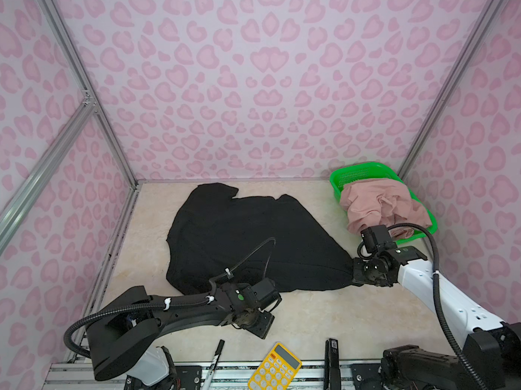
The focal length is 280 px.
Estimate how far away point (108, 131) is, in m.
1.04
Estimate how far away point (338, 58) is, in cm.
88.6
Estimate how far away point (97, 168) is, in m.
1.02
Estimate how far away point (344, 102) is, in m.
0.99
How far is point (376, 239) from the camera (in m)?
0.68
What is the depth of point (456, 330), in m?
0.46
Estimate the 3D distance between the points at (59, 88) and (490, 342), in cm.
113.8
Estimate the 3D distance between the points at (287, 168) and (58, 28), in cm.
89.0
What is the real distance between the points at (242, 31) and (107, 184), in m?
0.73
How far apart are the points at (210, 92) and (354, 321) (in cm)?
87.9
